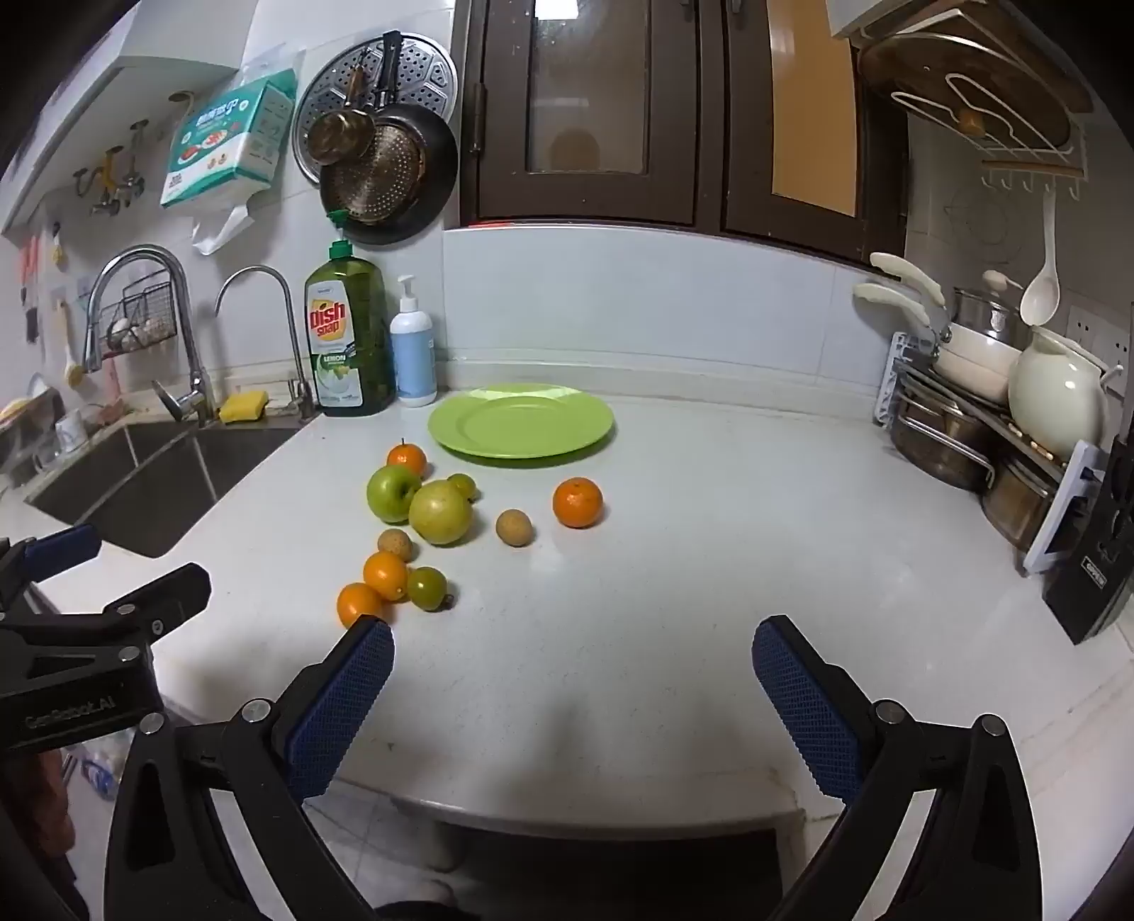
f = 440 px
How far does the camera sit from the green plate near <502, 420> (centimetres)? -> 54.4 cm.
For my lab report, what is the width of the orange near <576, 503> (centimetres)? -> 4.1 cm.
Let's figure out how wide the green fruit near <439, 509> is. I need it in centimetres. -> 4.9 cm.
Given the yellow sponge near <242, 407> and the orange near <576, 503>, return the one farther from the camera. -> The yellow sponge.
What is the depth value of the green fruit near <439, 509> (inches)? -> 12.5 in.
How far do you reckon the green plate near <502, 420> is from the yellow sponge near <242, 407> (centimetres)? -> 49.7 cm.
